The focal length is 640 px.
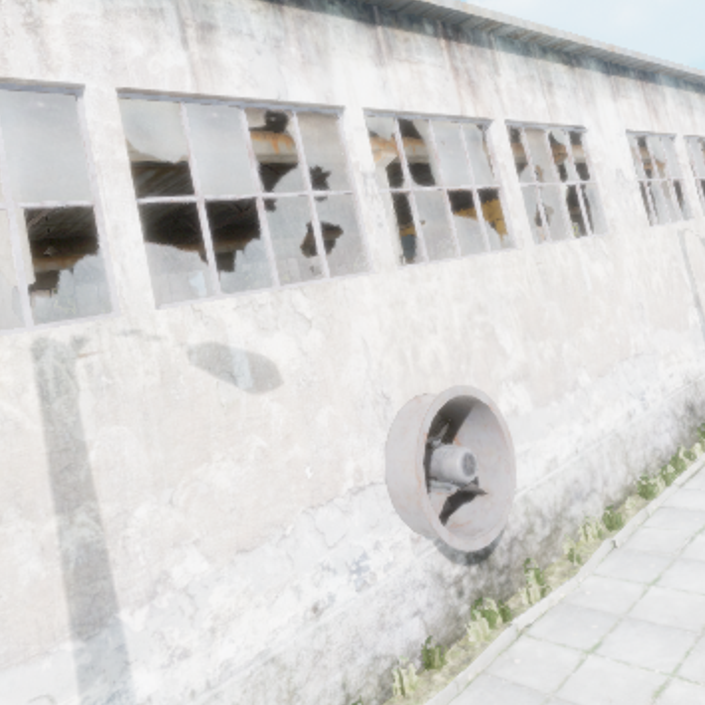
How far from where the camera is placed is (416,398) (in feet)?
31.9

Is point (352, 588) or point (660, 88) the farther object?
point (660, 88)

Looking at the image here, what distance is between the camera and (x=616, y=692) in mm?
8250

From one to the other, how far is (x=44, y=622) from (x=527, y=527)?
7.77 m

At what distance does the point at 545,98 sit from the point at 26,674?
1346 cm

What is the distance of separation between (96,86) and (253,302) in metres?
3.14

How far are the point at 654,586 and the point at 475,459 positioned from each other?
342cm

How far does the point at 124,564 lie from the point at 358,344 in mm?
4079

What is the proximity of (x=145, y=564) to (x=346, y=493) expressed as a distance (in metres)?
2.81

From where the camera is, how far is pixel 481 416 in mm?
10129

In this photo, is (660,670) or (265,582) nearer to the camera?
(265,582)

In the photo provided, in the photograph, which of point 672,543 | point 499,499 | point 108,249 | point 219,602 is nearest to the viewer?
point 108,249

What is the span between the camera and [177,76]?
740cm

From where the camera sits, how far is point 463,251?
136ft

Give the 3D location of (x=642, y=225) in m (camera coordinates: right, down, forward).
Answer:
(7.31, -3.31, 16.17)

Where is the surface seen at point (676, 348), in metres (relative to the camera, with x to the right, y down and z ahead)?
(8.05, -0.23, 16.50)

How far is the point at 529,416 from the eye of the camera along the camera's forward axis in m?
11.8

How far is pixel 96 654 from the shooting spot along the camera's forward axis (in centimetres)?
644

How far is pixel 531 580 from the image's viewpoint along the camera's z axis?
1055 centimetres

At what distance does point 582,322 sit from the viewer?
13.5 metres

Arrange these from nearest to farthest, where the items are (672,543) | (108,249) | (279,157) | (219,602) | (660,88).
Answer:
(108,249) → (219,602) → (672,543) → (279,157) → (660,88)

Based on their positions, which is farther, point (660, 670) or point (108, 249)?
point (660, 670)

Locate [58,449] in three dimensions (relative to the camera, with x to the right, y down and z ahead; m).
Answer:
(-2.87, 0.91, 6.27)
